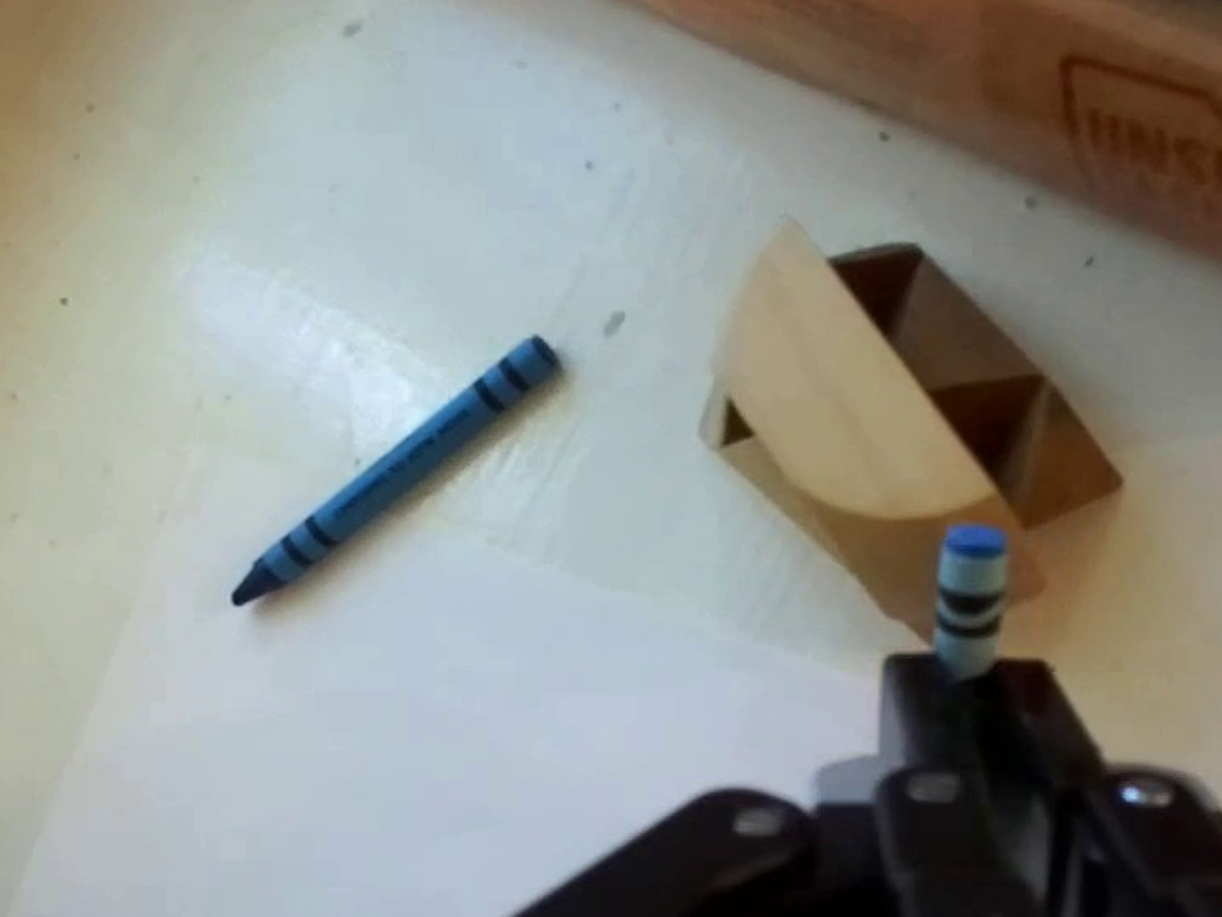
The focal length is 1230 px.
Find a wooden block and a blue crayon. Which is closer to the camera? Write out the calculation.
Wooden block: pixel (890, 417), depth ~ 17.5 cm
Blue crayon: pixel (524, 366), depth ~ 24.3 cm
Compare the depths: 17.5 < 24.3
Closer to the camera: wooden block
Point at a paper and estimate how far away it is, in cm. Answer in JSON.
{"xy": [383, 749], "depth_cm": 24.4}
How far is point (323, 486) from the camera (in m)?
0.262
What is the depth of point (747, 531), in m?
0.227
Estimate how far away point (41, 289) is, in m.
0.301
